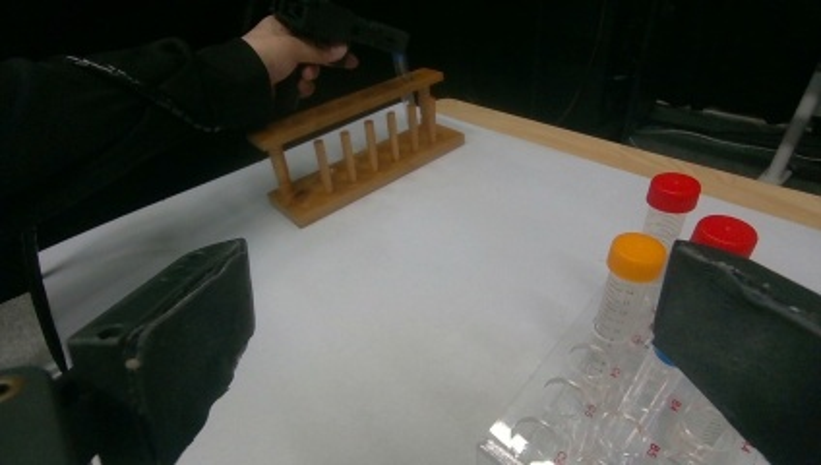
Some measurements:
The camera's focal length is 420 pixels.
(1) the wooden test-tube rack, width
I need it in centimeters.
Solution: 9.8
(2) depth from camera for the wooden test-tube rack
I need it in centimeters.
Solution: 43.4
